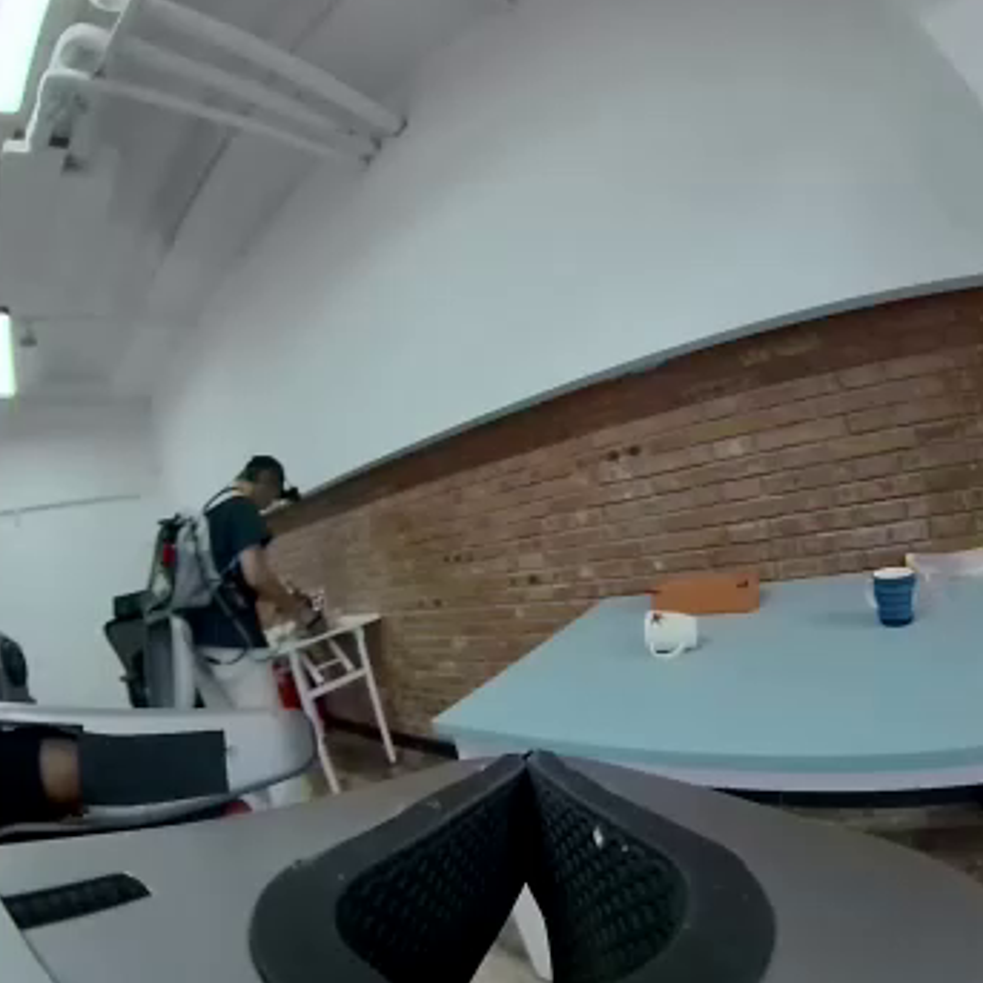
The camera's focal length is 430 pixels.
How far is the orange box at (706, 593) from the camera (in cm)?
99.0
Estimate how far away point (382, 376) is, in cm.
162.7
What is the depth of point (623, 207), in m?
0.992
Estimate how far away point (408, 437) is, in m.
1.589
